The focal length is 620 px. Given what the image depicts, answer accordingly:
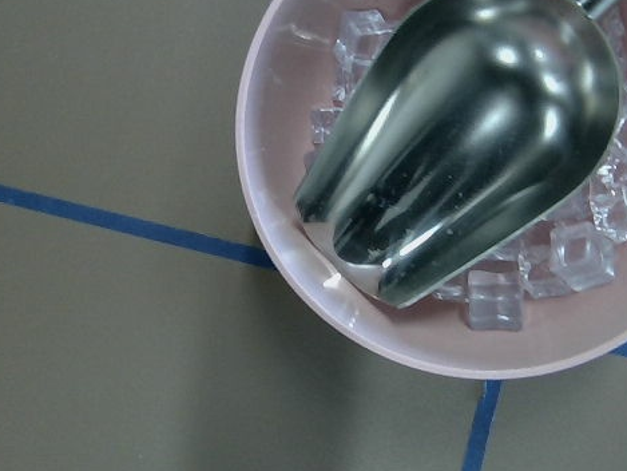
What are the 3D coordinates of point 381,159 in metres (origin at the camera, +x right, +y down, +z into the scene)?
(0.030, -0.033, 0.267)

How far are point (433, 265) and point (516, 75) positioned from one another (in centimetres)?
8.6

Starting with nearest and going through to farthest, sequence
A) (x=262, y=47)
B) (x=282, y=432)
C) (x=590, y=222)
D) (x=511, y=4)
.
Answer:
(x=511, y=4)
(x=262, y=47)
(x=590, y=222)
(x=282, y=432)

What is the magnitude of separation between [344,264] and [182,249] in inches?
4.53

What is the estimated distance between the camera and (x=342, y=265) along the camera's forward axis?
0.931ft

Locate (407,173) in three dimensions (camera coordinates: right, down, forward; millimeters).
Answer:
(41, -27, 267)

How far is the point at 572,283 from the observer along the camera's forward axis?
0.283 m

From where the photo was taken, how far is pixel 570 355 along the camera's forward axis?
0.240 meters

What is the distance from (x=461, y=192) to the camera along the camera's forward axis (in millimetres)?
262

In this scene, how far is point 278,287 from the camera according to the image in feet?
1.148

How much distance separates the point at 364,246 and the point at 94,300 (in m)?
0.173

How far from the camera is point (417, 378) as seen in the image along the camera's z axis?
340mm

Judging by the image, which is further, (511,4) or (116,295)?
(116,295)

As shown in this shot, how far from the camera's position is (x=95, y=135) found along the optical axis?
0.363m

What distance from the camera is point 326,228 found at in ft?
0.916

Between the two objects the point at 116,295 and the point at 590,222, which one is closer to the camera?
the point at 590,222

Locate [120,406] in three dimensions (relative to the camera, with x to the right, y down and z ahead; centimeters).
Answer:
(-10.9, 9.7, 36.1)

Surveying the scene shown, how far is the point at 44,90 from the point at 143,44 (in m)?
0.064

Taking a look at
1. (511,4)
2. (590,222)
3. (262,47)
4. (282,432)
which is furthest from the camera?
(282,432)

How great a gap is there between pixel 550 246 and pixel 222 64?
0.205m

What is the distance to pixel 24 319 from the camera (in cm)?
36.8

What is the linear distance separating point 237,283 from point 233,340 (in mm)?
32

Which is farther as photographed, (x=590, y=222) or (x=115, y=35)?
(x=115, y=35)
